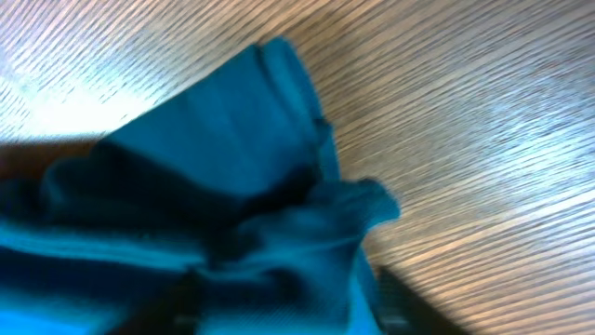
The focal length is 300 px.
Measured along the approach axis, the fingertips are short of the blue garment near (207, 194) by 2.4in.
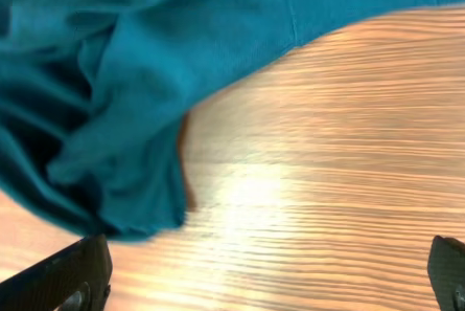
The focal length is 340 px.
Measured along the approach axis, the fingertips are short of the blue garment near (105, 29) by 8.1in.
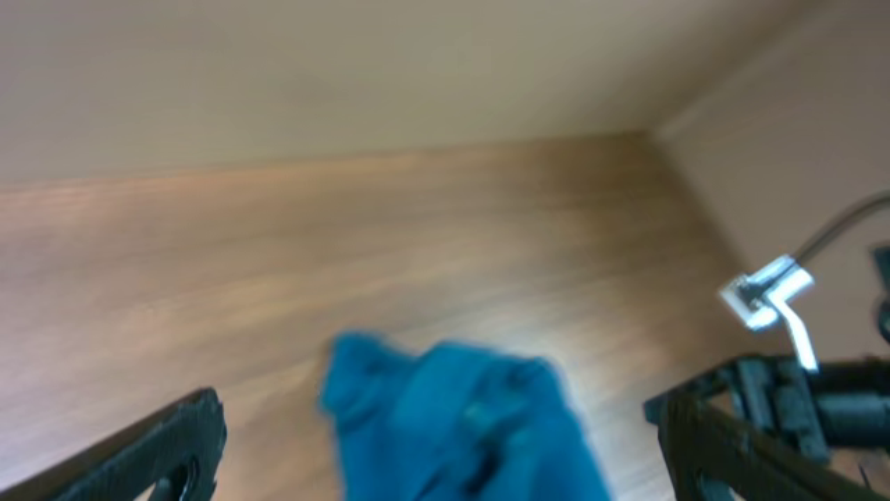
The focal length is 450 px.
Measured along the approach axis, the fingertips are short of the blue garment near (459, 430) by 8.6in.
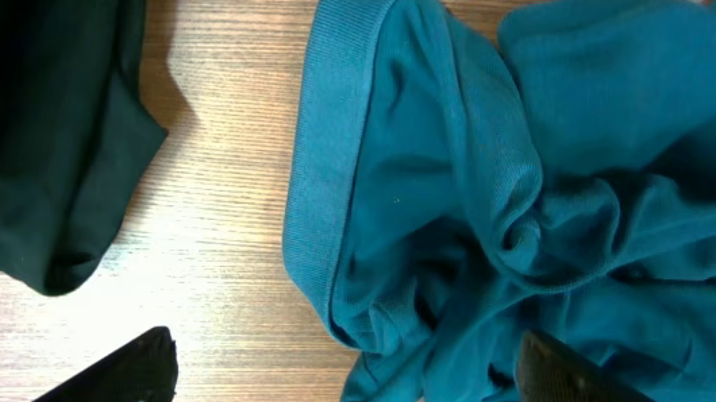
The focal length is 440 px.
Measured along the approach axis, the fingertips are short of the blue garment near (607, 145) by 5.0in.
